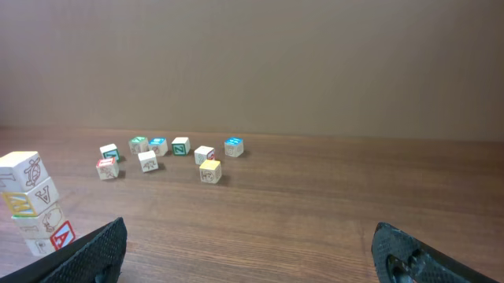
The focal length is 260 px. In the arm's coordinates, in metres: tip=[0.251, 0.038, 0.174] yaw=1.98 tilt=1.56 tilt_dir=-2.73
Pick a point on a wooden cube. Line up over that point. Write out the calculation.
Wooden cube: pixel (24, 173)
Where the gripper would land: below the image
Offset right in the image ≈ -0.223 m
Offset up in the image ≈ 0.138 m
Image right, in the arm's axes = (cos(yaw), sin(yaw)) = (cos(1.98), sin(1.98)) = (-0.398, 0.917)
Image up, in the arm's axes = (-sin(yaw), cos(yaw)) = (-0.917, -0.398)
Move = offset right * image right + offset up * image up = -0.223 * (-0.398, 0.917) + 0.138 * (-0.917, -0.398) = (-0.038, -0.259) m
New position = tip + move = (0.251, 0.038) + (-0.038, -0.259) = (0.213, -0.221) m
Distance to move = sqrt((-0.038)^2 + (-0.259)^2) = 0.262 m
Lined up to begin with (within 0.02 m)? 0.262 >= 0.02, so no
